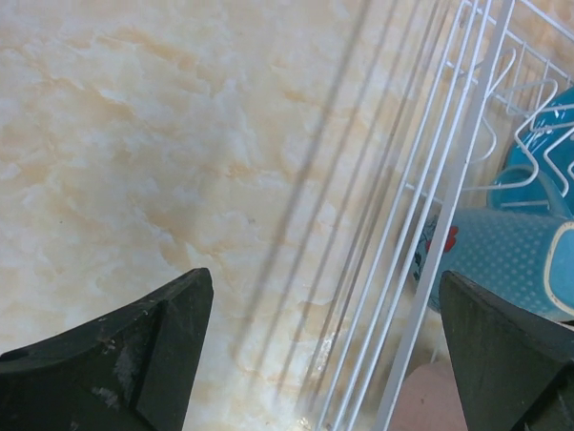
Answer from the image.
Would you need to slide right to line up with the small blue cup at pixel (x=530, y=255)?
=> Yes.
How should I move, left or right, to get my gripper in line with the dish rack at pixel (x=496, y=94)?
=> Confirmed: right.
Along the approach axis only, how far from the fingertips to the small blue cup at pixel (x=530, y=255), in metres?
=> Around 0.053 m forward.
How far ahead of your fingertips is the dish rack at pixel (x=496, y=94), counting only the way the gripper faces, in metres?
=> 0.259 m.
